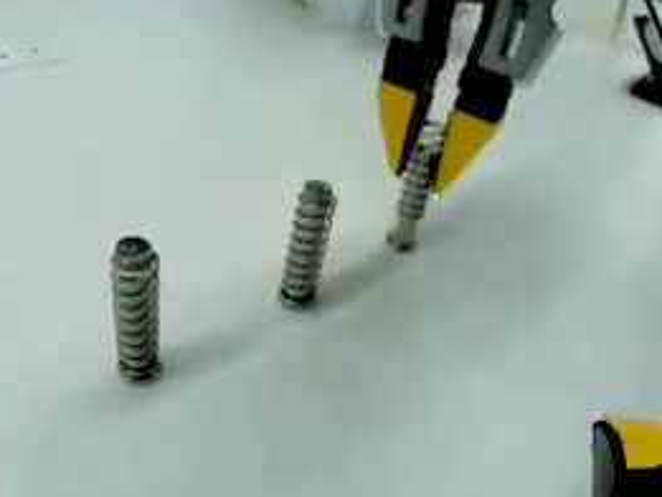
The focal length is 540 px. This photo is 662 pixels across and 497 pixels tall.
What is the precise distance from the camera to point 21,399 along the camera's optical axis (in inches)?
6.60

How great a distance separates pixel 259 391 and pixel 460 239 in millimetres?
163

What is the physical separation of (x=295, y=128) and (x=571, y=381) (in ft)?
0.873

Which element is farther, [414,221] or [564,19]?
[564,19]

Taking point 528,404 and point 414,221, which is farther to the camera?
point 414,221

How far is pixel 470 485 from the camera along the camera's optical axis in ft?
0.588

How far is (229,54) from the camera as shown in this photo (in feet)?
1.691

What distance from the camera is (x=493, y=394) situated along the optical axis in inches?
8.58

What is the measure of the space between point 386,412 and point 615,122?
1.799 feet

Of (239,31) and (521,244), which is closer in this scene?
(521,244)

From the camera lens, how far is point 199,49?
51.7 cm

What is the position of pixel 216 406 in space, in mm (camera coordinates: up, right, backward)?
(-59, -41, -189)

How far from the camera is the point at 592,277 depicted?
304 millimetres

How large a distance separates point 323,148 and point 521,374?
21.5 centimetres

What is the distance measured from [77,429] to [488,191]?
11.90 inches

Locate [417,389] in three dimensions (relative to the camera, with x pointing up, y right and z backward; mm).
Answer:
(-58, 36, -214)

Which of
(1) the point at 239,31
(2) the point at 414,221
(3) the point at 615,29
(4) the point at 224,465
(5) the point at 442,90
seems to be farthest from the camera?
(3) the point at 615,29

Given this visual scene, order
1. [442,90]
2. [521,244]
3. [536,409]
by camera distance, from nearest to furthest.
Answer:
[536,409] → [521,244] → [442,90]

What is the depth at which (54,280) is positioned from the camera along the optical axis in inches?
8.66

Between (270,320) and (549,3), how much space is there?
0.587 ft

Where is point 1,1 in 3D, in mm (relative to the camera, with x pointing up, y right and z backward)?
(339, -461, -594)

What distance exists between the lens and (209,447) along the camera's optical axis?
174 mm

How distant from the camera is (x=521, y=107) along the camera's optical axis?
1.792ft
